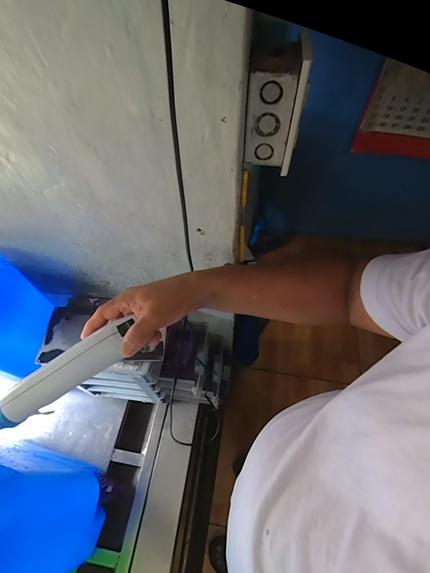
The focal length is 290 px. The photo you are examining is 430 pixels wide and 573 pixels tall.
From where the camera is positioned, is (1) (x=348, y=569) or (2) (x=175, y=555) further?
(2) (x=175, y=555)

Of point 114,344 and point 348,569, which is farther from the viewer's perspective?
point 114,344

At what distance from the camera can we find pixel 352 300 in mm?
373

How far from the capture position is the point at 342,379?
1.284 m

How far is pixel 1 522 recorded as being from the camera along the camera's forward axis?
0.329m

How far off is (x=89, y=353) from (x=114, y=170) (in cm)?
21.5

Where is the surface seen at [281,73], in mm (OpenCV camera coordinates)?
(61, -195, 266)

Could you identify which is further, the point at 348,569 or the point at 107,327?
the point at 107,327

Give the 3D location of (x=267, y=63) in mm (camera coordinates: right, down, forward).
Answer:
(48, -203, 265)

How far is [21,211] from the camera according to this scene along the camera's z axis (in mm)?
420

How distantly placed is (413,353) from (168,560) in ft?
2.251

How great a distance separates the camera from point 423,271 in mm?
278

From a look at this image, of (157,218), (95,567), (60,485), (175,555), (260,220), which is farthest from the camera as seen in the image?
(260,220)

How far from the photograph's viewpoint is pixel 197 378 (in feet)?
1.992

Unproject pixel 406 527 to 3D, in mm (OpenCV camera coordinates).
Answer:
(123, 155, 186)

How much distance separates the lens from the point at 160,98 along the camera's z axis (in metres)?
0.267

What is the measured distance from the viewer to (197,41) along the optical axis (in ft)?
0.747

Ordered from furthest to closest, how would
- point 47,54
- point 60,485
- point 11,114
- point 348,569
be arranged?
1. point 60,485
2. point 11,114
3. point 47,54
4. point 348,569

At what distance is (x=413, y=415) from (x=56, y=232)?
49.2 centimetres

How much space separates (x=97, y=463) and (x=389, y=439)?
65.0 centimetres

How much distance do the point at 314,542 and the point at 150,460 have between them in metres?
0.504

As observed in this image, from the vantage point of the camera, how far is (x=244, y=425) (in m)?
1.160

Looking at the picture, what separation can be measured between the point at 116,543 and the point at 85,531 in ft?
0.438
